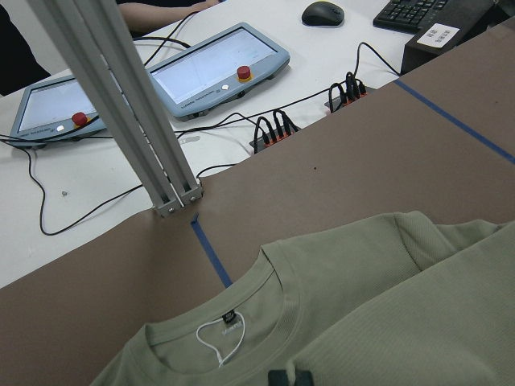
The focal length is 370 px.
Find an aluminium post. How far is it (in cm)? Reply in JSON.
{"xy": [121, 105], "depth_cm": 37.8}
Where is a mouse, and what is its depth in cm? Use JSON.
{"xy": [322, 12], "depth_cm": 92.7}
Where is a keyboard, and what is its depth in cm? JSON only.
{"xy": [418, 12], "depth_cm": 87.8}
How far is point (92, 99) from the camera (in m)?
0.359
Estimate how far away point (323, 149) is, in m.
0.550
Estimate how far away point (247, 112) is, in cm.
78.3
